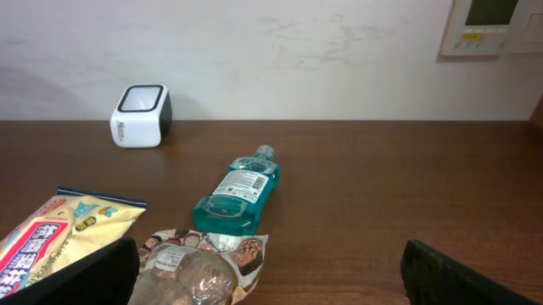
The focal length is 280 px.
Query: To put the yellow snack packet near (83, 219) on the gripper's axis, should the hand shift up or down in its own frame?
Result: Shift down.
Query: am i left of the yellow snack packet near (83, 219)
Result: no
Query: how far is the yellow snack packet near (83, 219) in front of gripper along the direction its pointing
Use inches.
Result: It's 6.6 in.
